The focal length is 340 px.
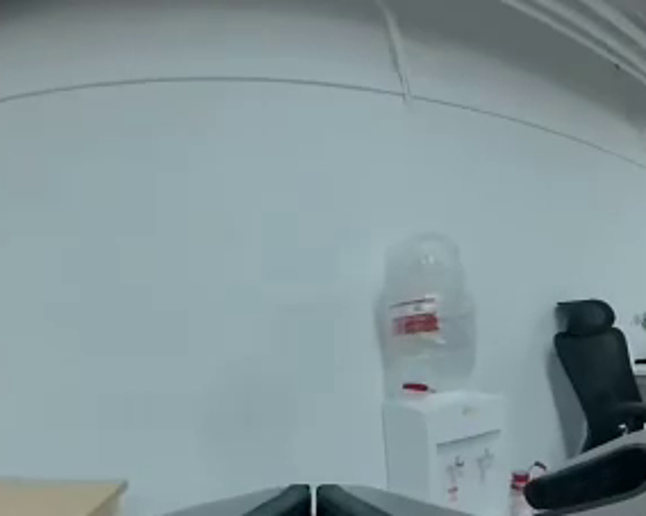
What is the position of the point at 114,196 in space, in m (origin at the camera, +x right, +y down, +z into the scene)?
(-0.698, -0.228, 1.060)

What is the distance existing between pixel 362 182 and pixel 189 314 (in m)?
0.795

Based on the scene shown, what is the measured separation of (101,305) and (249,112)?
88.4cm

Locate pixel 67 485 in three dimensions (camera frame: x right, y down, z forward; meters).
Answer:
(-0.577, 0.488, 0.542)

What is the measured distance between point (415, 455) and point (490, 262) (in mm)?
875

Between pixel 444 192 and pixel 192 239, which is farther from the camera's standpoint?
pixel 444 192

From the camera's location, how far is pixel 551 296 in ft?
4.718

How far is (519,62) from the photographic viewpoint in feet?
6.401

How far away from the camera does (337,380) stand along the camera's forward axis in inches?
42.27

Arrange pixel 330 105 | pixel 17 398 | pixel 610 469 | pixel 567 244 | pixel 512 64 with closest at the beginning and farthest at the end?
pixel 610 469
pixel 17 398
pixel 330 105
pixel 567 244
pixel 512 64

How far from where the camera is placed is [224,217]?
114.0 cm

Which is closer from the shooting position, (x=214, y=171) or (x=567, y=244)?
(x=214, y=171)

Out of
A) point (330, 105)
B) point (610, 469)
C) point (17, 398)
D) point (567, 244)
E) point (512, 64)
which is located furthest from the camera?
point (512, 64)

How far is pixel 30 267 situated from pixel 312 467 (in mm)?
1142

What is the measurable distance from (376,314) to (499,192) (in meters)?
0.881

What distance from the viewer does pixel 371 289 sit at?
47.30 inches

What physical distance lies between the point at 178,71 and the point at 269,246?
0.838 metres

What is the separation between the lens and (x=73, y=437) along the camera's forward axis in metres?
0.801

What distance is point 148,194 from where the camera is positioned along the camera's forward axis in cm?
109.4

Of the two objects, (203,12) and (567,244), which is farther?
(567,244)

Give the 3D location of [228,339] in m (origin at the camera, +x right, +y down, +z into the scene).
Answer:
(-0.296, 0.252, 1.023)

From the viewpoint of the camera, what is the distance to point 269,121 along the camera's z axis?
4.271ft

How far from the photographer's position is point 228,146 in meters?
1.225
